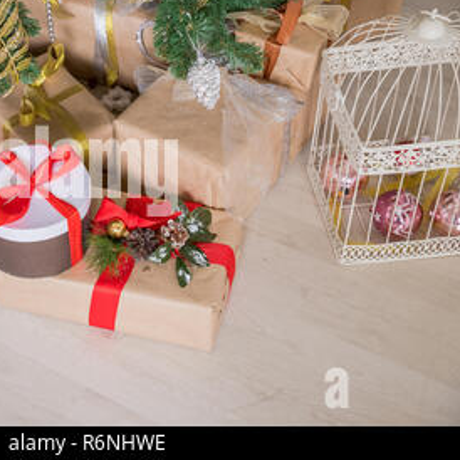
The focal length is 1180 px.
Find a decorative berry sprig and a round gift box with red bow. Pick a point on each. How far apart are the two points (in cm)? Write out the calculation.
Decorative berry sprig: pixel (153, 242), depth ≈ 172.5 cm
Round gift box with red bow: pixel (32, 209), depth ≈ 168.9 cm
Gap in the image plane ≈ 18.2 cm
Depth gap = 172.5 - 168.9 = 3.6 cm
Straight-line distance = √(gap in the image plane² + depth gap²) = √(18.2² + 3.6²) = 18.6 cm
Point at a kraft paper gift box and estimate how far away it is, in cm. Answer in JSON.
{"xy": [136, 297], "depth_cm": 170.0}
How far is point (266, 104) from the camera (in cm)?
185.3
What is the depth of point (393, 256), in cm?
183.9
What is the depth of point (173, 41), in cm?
164.8
